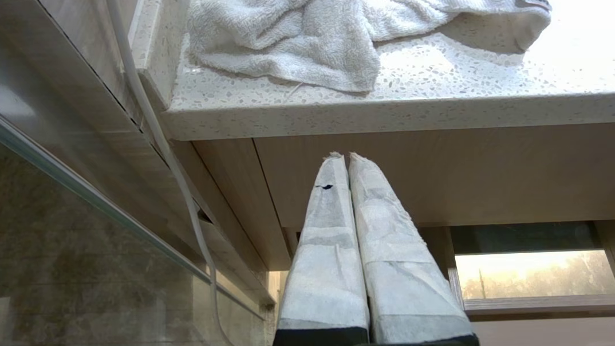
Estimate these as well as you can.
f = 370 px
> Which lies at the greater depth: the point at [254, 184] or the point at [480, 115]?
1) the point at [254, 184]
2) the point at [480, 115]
1)
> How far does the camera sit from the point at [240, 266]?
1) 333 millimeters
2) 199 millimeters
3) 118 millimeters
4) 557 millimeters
4)
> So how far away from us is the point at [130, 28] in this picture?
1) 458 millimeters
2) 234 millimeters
2)
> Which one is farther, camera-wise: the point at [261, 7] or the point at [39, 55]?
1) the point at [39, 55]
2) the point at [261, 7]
2)
